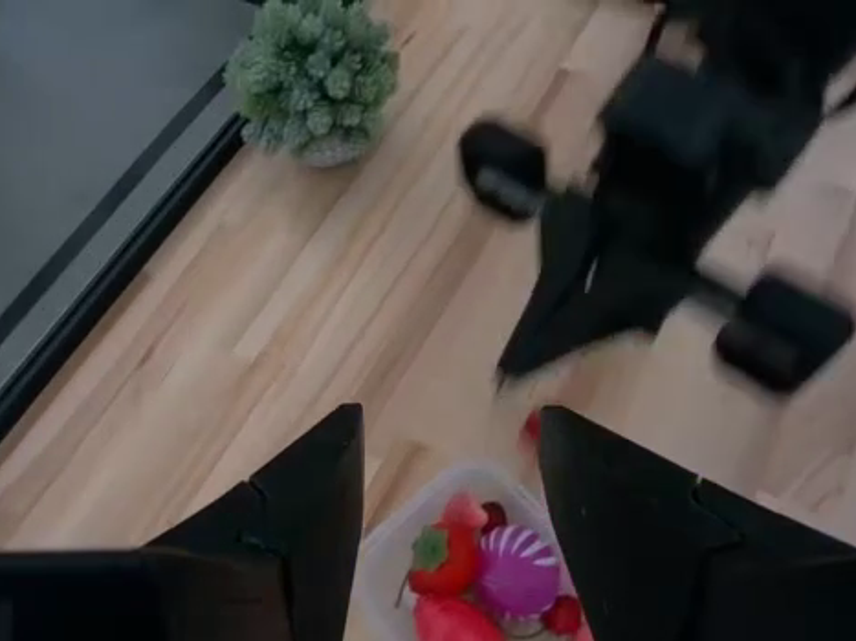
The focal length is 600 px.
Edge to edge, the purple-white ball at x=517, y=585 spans 1.8 inches.
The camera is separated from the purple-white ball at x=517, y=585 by 13.6 inches.
